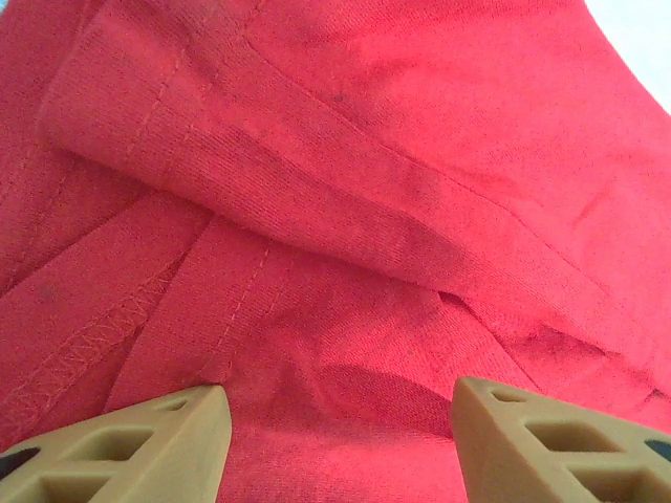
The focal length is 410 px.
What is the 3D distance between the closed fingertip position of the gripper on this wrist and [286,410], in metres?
0.013

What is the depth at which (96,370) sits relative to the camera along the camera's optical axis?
0.080 meters

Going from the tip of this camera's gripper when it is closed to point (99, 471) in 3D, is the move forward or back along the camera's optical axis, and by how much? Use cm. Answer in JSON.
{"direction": "back", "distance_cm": 3.5}

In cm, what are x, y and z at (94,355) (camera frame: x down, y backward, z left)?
(2.1, -7.9, 4.6)

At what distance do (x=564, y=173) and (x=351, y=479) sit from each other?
112 millimetres

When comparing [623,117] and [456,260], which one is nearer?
[456,260]

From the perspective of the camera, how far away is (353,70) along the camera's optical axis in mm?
94

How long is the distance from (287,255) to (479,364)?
0.062m

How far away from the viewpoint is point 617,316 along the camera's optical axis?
141 millimetres

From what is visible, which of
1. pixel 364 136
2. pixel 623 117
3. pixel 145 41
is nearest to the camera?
pixel 145 41

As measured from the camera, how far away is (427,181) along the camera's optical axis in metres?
0.099

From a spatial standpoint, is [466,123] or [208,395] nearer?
[208,395]

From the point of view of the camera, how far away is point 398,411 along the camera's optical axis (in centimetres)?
10.7

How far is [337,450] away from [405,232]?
59 mm

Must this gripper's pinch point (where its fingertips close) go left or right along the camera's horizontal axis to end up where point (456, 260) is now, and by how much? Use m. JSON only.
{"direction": "right", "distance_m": 0.030}

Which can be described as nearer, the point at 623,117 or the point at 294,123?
the point at 294,123

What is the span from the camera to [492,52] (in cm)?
11.3

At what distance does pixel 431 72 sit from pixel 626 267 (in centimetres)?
10.7

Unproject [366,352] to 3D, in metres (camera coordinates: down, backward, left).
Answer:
(0.025, -0.098, -0.008)

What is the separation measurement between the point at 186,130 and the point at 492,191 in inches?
3.14

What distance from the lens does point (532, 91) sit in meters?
0.121

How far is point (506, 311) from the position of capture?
11.7 centimetres

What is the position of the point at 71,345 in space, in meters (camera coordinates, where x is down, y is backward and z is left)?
(0.018, -0.077, 0.049)

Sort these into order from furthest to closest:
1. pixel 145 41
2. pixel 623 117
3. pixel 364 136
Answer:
pixel 623 117 → pixel 364 136 → pixel 145 41

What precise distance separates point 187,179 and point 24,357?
1.73 inches

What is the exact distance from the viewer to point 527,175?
0.122m

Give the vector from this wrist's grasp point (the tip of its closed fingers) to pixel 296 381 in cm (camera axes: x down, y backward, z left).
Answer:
(-0.3, -0.1, 0.9)
